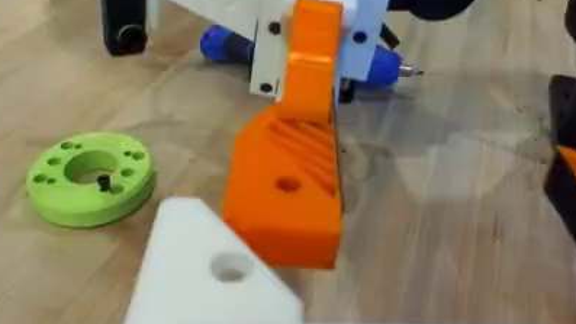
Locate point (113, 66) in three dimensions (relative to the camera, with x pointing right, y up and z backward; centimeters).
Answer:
(-17.9, 9.9, -54.6)

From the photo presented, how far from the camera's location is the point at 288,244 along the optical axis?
0.162 m

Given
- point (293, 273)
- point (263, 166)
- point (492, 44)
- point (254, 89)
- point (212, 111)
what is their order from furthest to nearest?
point (492, 44), point (212, 111), point (293, 273), point (254, 89), point (263, 166)

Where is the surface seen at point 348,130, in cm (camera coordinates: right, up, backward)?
(5.6, 2.9, -47.9)

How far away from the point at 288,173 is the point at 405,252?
0.215 metres

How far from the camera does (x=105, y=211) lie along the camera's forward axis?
36.8cm

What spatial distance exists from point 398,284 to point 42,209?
0.810ft

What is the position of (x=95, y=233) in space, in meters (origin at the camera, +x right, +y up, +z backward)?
(-0.134, -0.049, -0.372)

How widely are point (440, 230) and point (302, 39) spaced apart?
23.3 centimetres

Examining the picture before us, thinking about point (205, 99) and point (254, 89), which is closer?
point (254, 89)

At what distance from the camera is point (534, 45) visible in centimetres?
62.8

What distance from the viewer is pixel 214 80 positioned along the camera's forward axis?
20.96 inches

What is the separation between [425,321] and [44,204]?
26.4 centimetres

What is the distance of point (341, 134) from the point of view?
47.3cm

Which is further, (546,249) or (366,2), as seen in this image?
(546,249)

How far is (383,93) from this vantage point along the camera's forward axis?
20.78 inches

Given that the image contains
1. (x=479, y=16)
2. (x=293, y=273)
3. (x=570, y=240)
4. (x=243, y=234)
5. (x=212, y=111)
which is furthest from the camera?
(x=479, y=16)

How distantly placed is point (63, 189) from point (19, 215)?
0.038 m

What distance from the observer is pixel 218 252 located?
0.136 meters

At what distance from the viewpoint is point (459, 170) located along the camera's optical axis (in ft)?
1.445

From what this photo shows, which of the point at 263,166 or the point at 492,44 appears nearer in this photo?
the point at 263,166

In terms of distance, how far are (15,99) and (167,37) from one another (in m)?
0.178

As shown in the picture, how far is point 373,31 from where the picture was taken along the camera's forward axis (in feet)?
0.914
